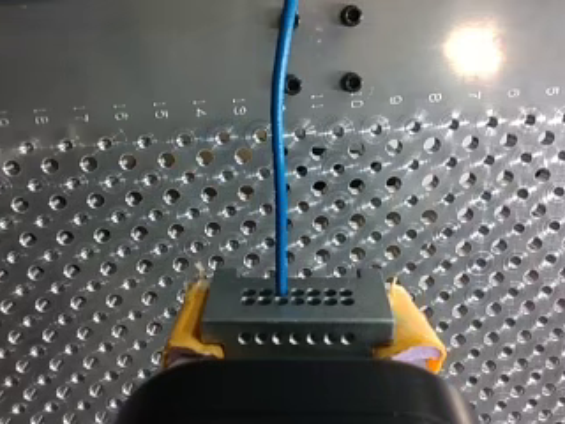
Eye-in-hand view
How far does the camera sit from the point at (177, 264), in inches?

11.9 in

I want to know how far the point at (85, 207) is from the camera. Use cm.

28.8 cm

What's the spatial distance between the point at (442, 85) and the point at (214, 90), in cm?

11.5 cm

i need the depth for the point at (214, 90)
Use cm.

27.0 cm

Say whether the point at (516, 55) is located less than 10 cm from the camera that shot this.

nope

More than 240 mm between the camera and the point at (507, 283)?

yep

